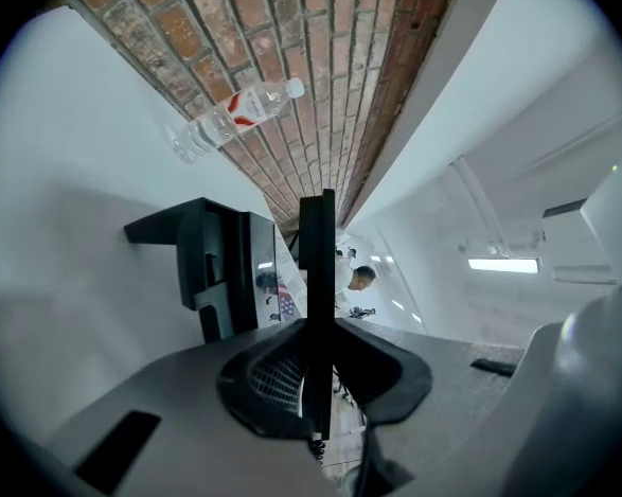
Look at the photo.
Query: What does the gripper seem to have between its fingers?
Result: A long, straight black object
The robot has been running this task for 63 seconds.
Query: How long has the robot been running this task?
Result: 63 seconds
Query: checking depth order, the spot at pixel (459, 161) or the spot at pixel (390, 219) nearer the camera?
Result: the spot at pixel (459, 161)
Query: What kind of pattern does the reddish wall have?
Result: It has a pattern of bricks separated by mortar lines.
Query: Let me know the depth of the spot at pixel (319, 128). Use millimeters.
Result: Roughly 490 millimetres from the viewpoint.
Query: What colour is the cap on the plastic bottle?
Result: The bottle's cap is white.
